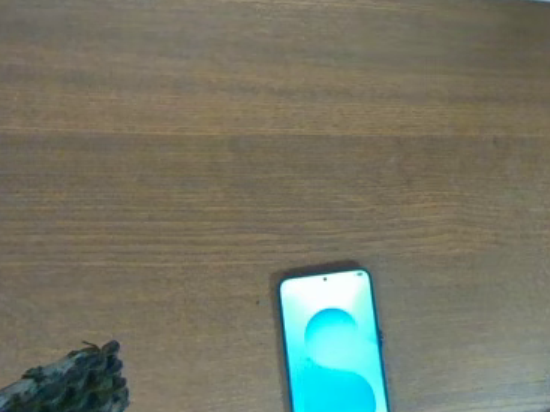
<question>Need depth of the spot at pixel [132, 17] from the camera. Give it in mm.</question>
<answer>421 mm</answer>
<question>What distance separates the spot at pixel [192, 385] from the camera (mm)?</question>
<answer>372 mm</answer>
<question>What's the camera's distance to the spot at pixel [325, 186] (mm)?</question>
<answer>409 mm</answer>
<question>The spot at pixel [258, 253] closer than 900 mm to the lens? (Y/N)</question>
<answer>Y</answer>
